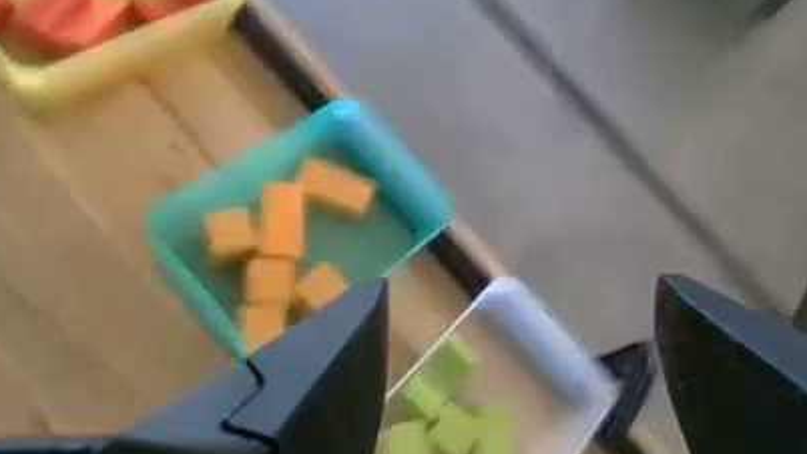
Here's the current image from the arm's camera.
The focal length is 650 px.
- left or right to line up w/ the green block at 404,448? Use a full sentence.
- The green block at 404,448 is positioned to the gripper's left.
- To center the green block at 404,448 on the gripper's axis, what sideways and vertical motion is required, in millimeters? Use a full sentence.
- In gripper coordinates, pointing the fingers straight at the green block at 404,448 calls for a shift of 58 millimeters left and 281 millimeters down.
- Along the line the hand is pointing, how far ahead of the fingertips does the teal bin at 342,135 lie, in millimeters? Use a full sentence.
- The teal bin at 342,135 lies ahead of the gripper tips, along the gripper axis, by 419 millimeters.
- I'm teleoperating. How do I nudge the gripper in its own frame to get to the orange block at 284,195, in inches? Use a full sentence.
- In the end effector's own frame, reaching the orange block at 284,195 takes a move of 5.9 inches left, 4.7 inches down and 14.2 inches forward.
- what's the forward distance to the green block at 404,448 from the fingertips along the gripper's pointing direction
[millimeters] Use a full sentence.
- Along where the gripper points, the separation between its tips and the green block at 404,448 is 276 millimeters.
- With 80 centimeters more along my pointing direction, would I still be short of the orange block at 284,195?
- no
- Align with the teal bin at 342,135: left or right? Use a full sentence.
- To bring the tool in line with the teal bin at 342,135, nudge it left.
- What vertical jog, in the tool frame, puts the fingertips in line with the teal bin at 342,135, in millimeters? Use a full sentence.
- The TCP, moving up or down in the gripper's own frame to center on the teal bin at 342,135, needs to go 88 millimeters down.
